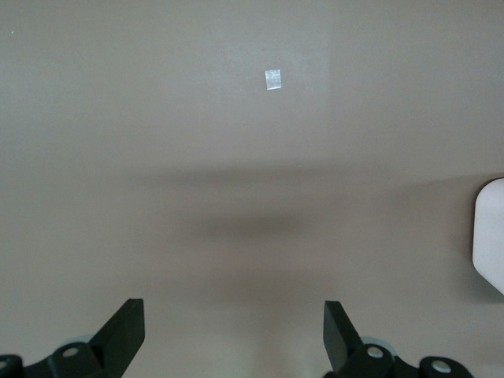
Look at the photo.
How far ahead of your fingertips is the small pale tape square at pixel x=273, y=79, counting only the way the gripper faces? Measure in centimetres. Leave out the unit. 36.8
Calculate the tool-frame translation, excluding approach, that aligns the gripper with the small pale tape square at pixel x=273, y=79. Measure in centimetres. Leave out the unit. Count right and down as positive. 4.2, -22.0
